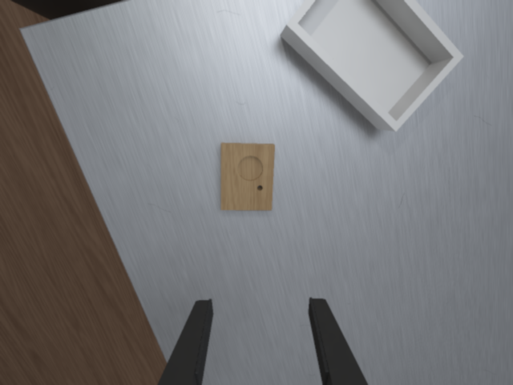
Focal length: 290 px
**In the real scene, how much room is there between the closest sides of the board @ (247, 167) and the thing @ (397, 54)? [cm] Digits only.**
8.9

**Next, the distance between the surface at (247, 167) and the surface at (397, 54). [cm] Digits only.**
20.1

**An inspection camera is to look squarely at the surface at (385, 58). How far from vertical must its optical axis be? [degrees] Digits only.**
0

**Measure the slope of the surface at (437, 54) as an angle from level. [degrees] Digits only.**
90

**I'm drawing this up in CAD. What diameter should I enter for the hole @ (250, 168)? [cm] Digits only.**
2.8

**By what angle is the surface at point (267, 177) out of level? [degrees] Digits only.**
0

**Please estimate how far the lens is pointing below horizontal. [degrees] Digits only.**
74

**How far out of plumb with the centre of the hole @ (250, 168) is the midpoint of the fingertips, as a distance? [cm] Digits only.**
3.7

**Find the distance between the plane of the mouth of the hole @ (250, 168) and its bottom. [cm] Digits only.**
0.4

